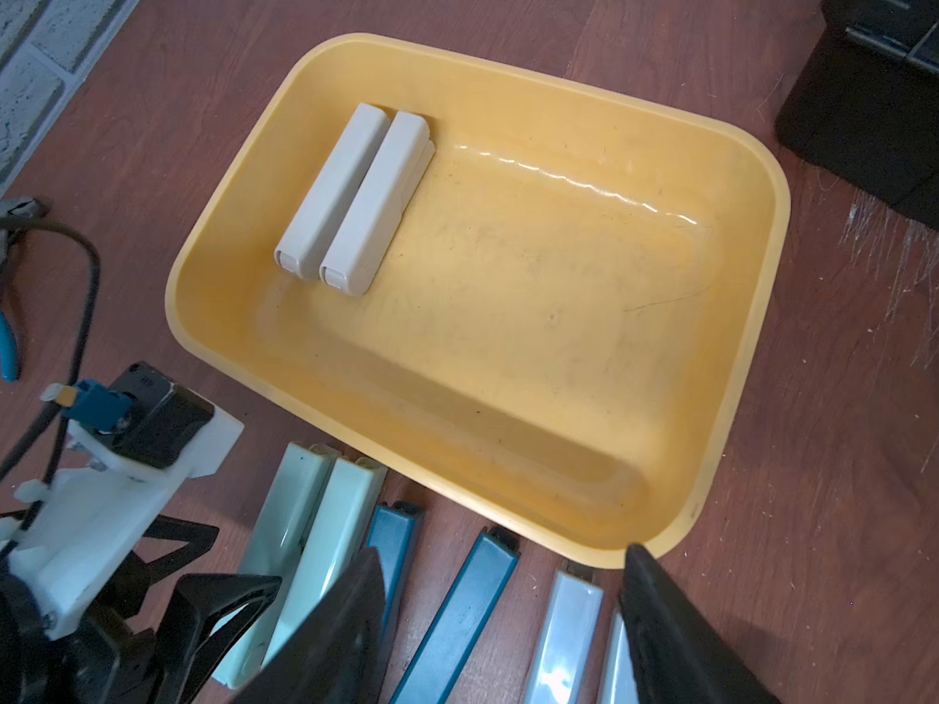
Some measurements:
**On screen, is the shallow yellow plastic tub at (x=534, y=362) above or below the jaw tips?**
Above

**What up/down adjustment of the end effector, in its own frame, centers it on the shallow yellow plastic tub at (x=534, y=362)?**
Down 4.9cm

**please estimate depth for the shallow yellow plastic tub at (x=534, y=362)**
28.6cm

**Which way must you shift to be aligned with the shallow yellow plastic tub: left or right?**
Right

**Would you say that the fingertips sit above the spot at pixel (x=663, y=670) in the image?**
Yes

